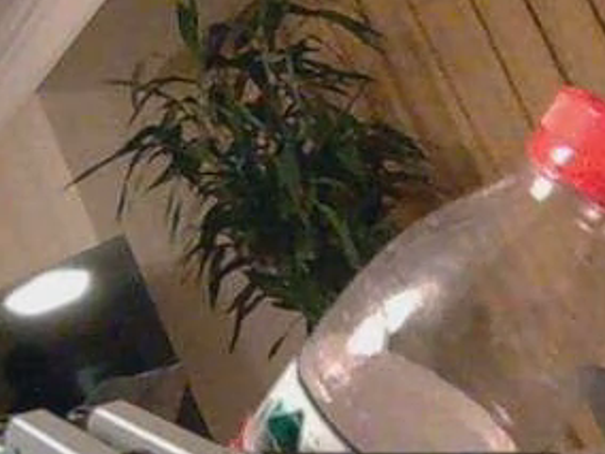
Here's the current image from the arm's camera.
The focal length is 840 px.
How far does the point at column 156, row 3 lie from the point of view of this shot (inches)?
roughly 104.4 in
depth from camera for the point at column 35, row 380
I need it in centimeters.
roughly 239.8 cm
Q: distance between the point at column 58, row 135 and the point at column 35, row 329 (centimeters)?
roughly 74.9 cm
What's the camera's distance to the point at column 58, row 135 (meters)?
roughly 2.868 m
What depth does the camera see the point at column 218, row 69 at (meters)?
roughly 2.452 m
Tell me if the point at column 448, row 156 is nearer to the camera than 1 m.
no
